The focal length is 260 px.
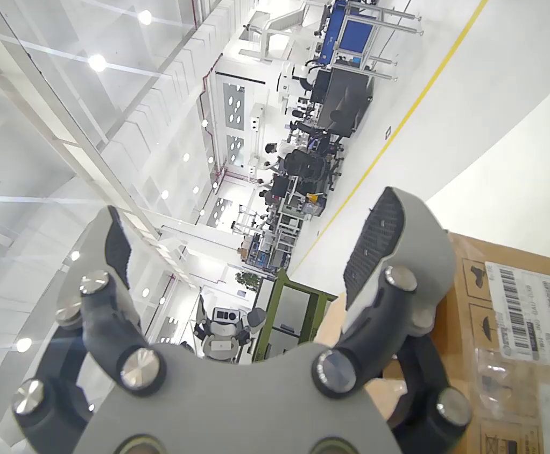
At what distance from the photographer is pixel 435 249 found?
0.084 m

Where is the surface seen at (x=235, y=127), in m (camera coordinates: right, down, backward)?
(-1.073, -2.600, -6.443)

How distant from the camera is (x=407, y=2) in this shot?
2.903m

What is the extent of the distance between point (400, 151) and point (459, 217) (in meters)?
2.258

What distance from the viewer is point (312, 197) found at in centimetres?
483.6

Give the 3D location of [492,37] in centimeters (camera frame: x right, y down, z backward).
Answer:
(133.6, -113.0, -142.3)

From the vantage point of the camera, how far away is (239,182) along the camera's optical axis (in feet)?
21.985

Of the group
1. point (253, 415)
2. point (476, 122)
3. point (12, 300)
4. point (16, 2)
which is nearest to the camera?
point (253, 415)

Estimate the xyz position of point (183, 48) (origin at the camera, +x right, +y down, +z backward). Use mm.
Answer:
(-1795, -3476, -4422)

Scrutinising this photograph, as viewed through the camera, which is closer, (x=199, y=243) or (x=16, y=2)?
(x=16, y=2)

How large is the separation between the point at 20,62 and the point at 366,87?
14.831 ft

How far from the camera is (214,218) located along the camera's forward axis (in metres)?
6.913

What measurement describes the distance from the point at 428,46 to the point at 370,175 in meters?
1.394

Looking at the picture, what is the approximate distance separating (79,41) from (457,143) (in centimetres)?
444.4

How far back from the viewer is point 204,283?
7210mm

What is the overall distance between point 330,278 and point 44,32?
4.652 meters

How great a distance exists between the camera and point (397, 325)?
0.237 feet

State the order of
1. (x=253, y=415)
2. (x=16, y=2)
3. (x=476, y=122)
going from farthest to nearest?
1. (x=16, y=2)
2. (x=476, y=122)
3. (x=253, y=415)

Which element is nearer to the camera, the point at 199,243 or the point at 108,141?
the point at 108,141

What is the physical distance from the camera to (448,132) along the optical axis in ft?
5.663

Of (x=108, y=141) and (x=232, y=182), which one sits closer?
(x=108, y=141)

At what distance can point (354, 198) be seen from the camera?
3.410m

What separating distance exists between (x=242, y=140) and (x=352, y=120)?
329.3 centimetres
